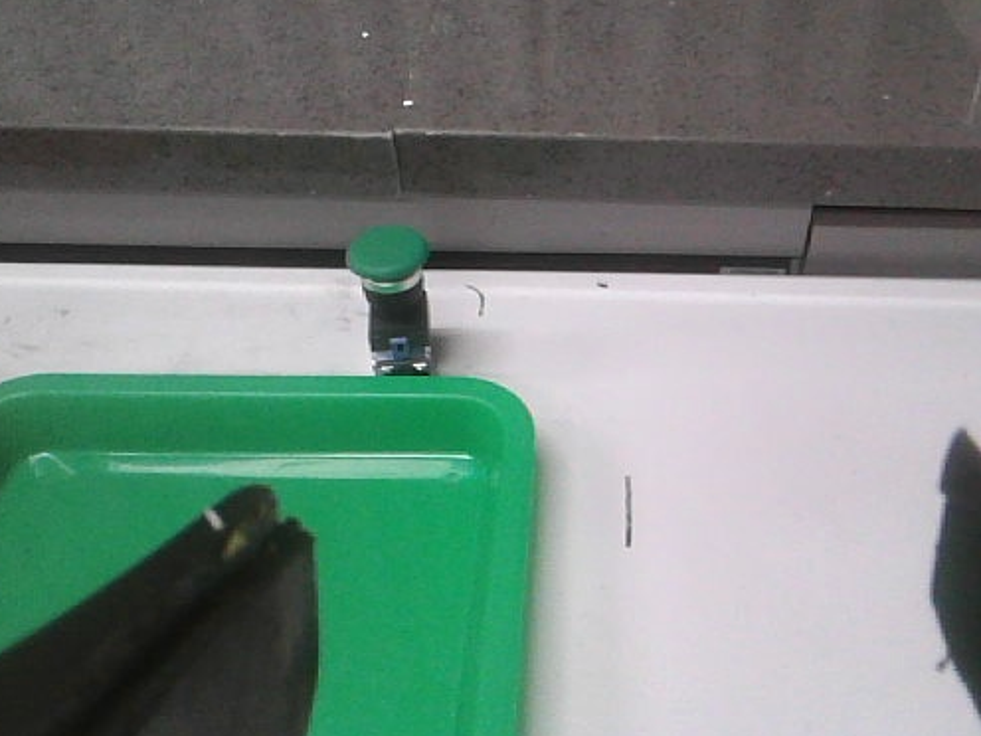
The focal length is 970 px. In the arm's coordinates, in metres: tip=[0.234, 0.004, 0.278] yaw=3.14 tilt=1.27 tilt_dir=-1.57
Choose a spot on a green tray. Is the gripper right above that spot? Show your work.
Green tray: pixel (408, 471)
Spot straight below the gripper: below the picture
Offset right in the picture ≈ -0.097 m
Offset up in the picture ≈ 0.232 m
Picture right, in the arm's axes = (cos(yaw), sin(yaw)) = (cos(3.14), sin(3.14)) = (-1.000, 0.002)
Picture up, in the arm's axes = (-sin(yaw), cos(yaw)) = (-0.002, -1.000)
Move = offset right * picture right + offset up * picture up = -0.097 * (-1.000, 0.002) + 0.232 * (-0.002, -1.000) = (0.097, -0.232) m
Target = tip + move = (0.234, 0.004) + (0.097, -0.232) = (0.331, -0.228) m
Distance to move = sqrt(0.097^2 + (-0.232)^2) = 0.251 m
Lined up (within 0.02 m)? 0.251 >= 0.02, so no
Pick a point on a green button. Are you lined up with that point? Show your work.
Green button: pixel (386, 254)
Spot straight below the gripper: below the picture
Offset right in the picture ≈ -0.106 m
Offset up in the picture ≈ 0.297 m
Picture right, in the arm's axes = (cos(yaw), sin(yaw)) = (cos(3.14), sin(3.14)) = (-1.000, 0.002)
Picture up, in the arm's axes = (-sin(yaw), cos(yaw)) = (-0.002, -1.000)
Move = offset right * picture right + offset up * picture up = -0.106 * (-1.000, 0.002) + 0.297 * (-0.002, -1.000) = (0.105, -0.297) m
Target = tip + move = (0.234, 0.004) + (0.105, -0.297) = (0.339, -0.293) m
Distance to move = sqrt(0.105^2 + (-0.297)^2) = 0.315 m
Lined up (within 0.02 m)? 0.315 >= 0.02, so no
